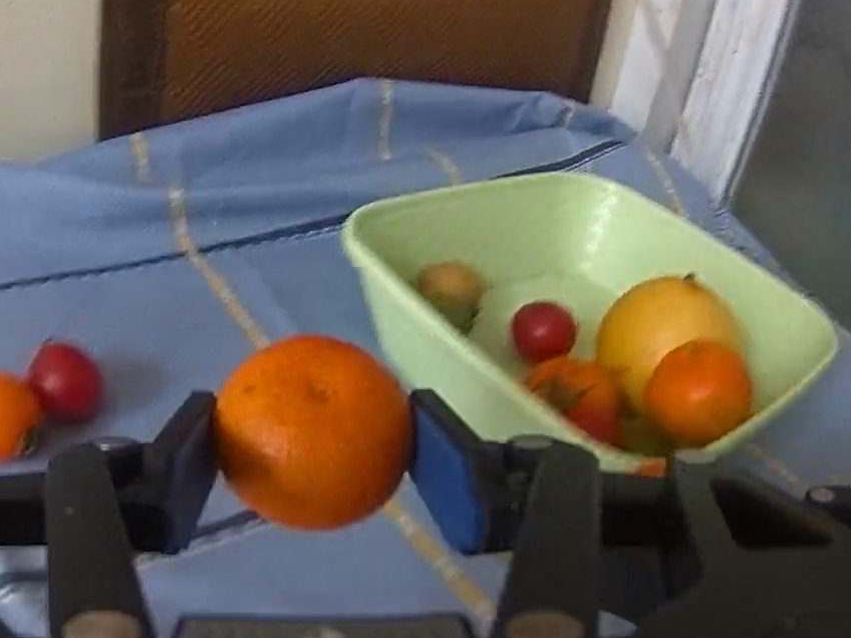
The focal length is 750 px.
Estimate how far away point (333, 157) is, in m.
0.44
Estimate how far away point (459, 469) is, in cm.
11.1
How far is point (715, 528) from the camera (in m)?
0.07
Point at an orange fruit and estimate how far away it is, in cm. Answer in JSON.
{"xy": [312, 420], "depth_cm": 13.0}
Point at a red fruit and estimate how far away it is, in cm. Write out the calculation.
Pixel: (61, 375)
Edge pixels: (43, 344), (90, 418)
Size in pixels = √((90 − 43)² + (418 − 344)²) = 88 px
Real size ≈ 3.0 cm
Distance from the camera = focal length × real size ÷ size in pixels = 750 × 3.0 ÷ 88 = 25.6 cm
